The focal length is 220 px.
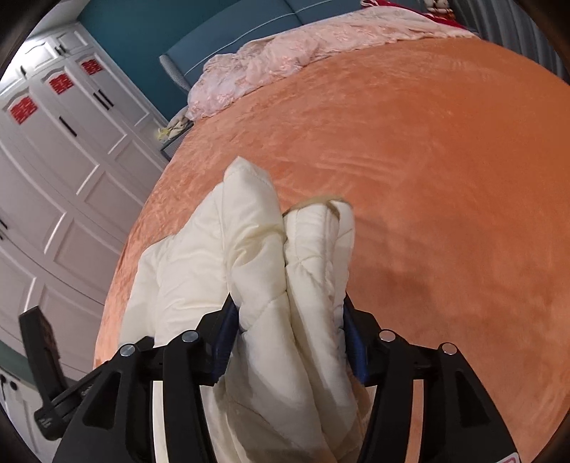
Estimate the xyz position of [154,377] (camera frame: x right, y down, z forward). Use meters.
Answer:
(-0.050, 0.052, 0.061)

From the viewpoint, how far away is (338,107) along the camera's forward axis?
0.393 m

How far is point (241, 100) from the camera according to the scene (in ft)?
2.884

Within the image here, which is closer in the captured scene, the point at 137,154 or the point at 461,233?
the point at 461,233

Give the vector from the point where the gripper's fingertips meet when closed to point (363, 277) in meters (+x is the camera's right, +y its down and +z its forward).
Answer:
(0.068, -0.002, 0.063)

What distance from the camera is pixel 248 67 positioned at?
83.6 cm

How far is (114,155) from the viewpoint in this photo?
41.69 inches

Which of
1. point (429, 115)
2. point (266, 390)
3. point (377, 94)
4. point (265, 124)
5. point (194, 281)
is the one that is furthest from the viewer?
point (265, 124)

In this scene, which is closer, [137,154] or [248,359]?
[248,359]

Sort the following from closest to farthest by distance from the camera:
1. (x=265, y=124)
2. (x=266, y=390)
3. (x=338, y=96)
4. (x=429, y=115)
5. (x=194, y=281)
(x=266, y=390)
(x=194, y=281)
(x=429, y=115)
(x=338, y=96)
(x=265, y=124)

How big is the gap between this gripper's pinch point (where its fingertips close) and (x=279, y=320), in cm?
4.0

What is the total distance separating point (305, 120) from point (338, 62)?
0.510 metres

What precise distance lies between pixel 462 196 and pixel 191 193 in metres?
0.525

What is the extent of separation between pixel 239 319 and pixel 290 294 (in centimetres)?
2.7

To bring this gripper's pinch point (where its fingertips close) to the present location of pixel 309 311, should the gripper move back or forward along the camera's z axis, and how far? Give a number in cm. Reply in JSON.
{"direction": "back", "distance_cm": 3.8}

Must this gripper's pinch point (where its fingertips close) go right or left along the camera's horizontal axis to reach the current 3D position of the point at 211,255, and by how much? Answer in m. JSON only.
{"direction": "left", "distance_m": 0.052}

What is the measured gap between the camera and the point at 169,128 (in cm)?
141.0

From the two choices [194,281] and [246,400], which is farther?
[194,281]

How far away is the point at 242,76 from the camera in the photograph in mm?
873

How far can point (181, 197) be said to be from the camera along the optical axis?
51.2cm

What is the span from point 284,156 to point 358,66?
19.14 inches

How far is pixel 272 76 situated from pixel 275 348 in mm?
1081

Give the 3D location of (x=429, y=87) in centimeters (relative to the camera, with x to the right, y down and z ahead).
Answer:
(29.3, -31.4, 30.3)

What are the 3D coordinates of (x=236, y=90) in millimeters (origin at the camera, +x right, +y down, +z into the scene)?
(-251, -743, 906)

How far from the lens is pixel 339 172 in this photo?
11.16 inches

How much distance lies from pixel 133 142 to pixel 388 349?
1.801m

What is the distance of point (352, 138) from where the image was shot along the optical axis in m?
0.313
